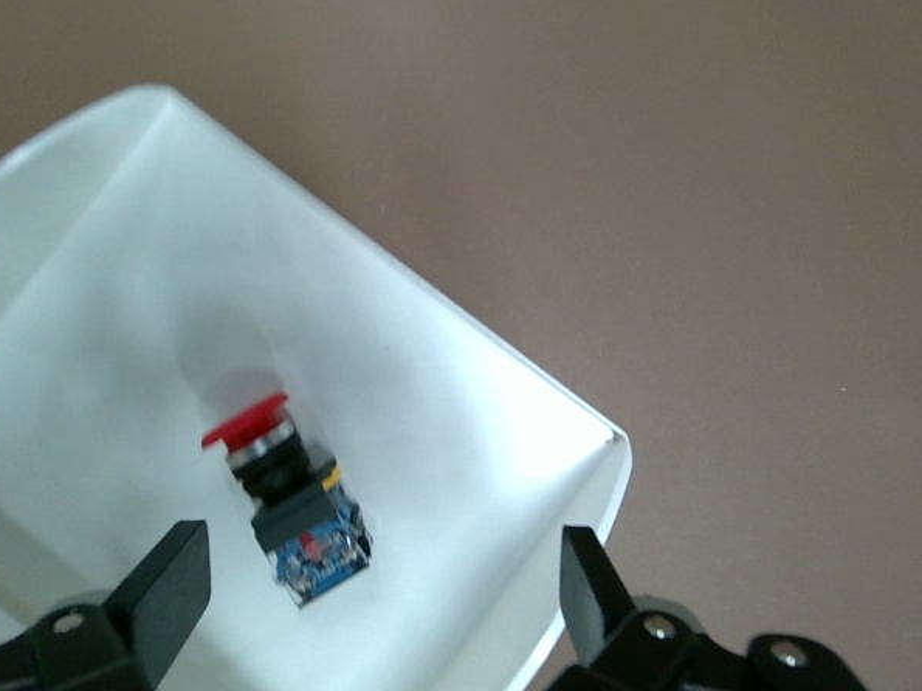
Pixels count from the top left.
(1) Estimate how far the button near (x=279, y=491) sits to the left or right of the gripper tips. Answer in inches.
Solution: 1.9 in left, approximately.
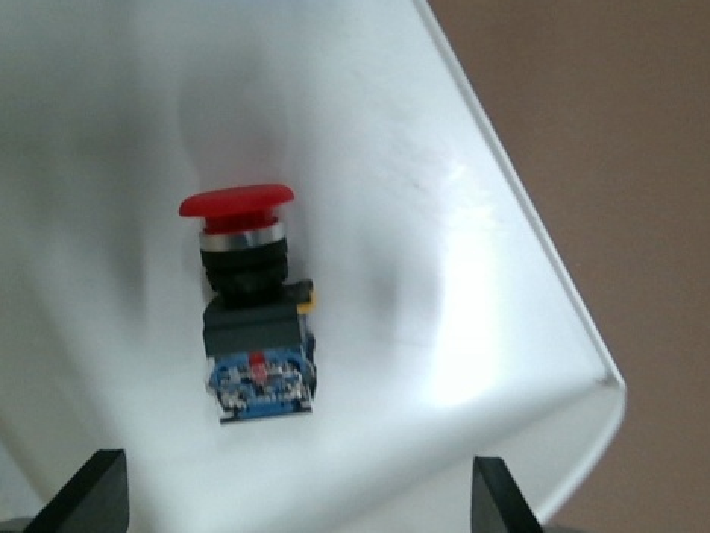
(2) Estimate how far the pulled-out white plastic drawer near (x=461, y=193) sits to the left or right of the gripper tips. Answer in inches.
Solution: 2.2 in right, approximately.
